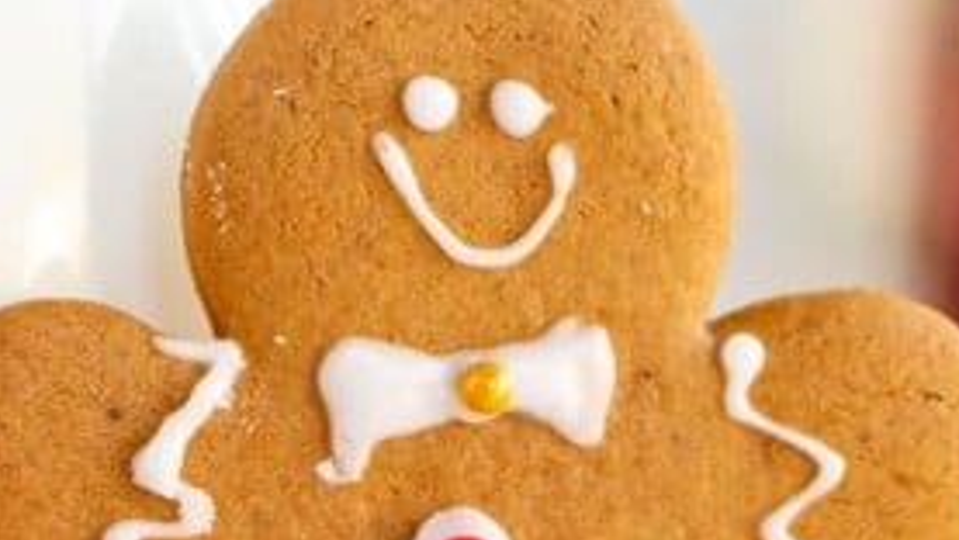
How far away does the white icing bow tie sit from the point where this was shot?
453 millimetres
How much length does the white icing bow tie have?
20 millimetres
